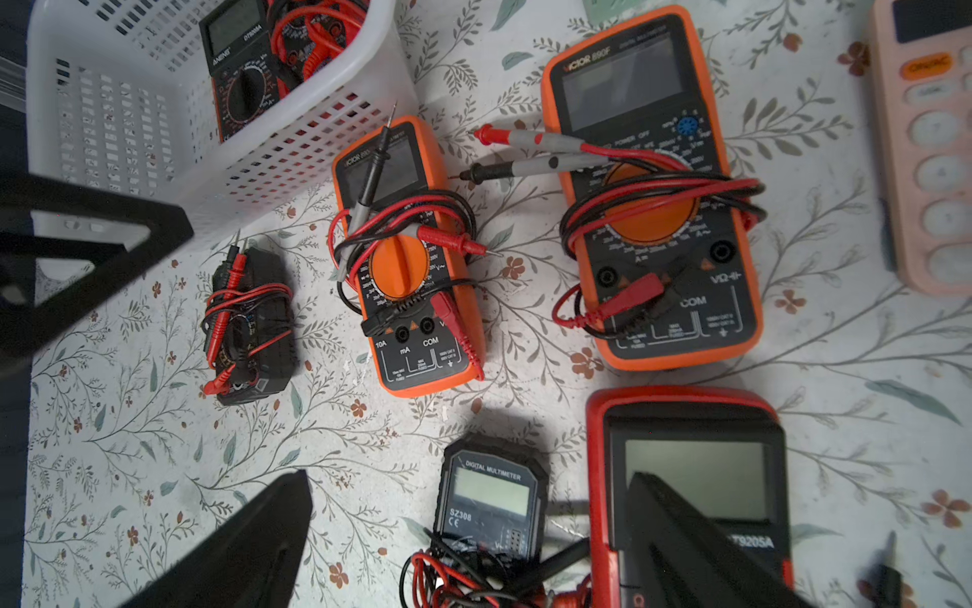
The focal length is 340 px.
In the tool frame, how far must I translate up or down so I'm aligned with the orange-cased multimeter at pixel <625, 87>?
102 millimeters up

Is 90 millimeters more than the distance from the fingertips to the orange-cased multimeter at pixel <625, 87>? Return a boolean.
False

